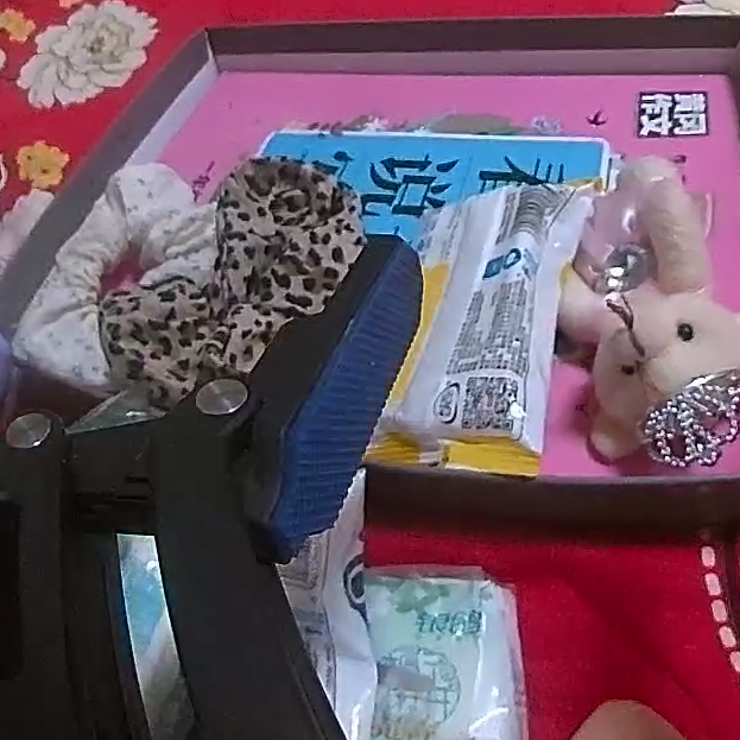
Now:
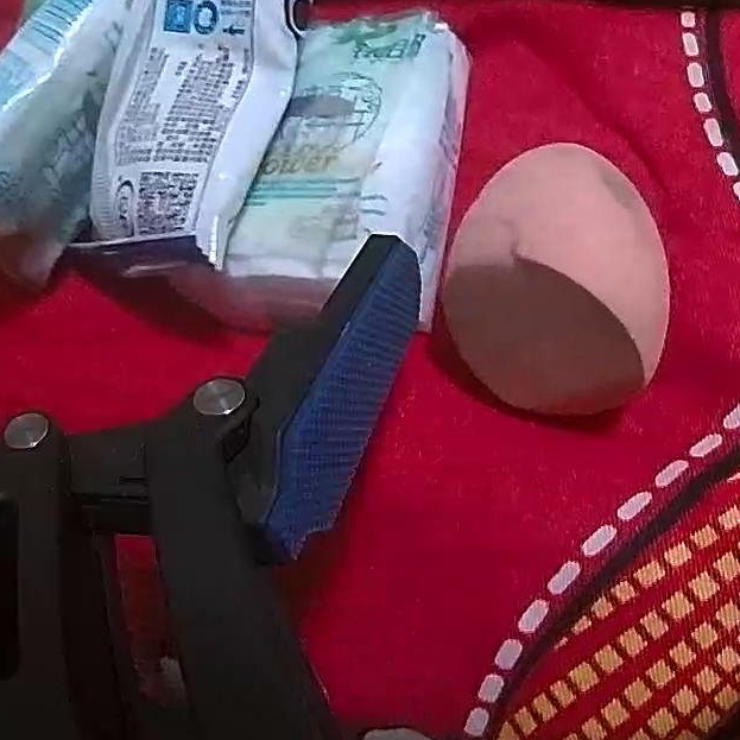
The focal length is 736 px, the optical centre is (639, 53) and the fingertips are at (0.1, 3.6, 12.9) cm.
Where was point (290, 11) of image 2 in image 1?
[351, 596]
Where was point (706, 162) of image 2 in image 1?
[735, 689]
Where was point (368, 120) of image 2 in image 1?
[452, 699]
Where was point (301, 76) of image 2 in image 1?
[377, 652]
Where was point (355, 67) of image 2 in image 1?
[423, 641]
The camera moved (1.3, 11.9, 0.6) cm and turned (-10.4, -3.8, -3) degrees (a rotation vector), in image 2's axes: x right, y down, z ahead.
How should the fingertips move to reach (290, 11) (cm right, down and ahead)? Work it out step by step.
Match in image 1: (351, 596)
Lens distortion: too large to triangulate
Depth by eye ~ 16.3 cm
Right of the camera ~ -8.4 cm
Down from the camera ~ -1.0 cm
From the fingertips = (right, down, depth) - fingertips = (-8.4, -1.0, 16.3) - (0.1, 3.6, 12.9) = (-8.5, -4.6, 3.4) cm
Between the fingers? no
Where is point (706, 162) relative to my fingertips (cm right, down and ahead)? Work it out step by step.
Match in image 1: (735, 689)
Lens distortion: too large to triangulate
Depth by eye ~ 16.0 cm
Right of the camera = (x - centre x) * depth / focal length = (706 - 639) * 16.0 / 736 = 1.5 cm
Down from the camera = (y - centre y) * depth / focal length = (162 - 53) * 16.0 / 736 = 2.4 cm
From the fingertips = (right, down, depth) - fingertips = (1.5, 2.4, 16.0) - (0.1, 3.6, 12.9) = (1.4, -1.2, 3.1) cm
Between the fingers? no
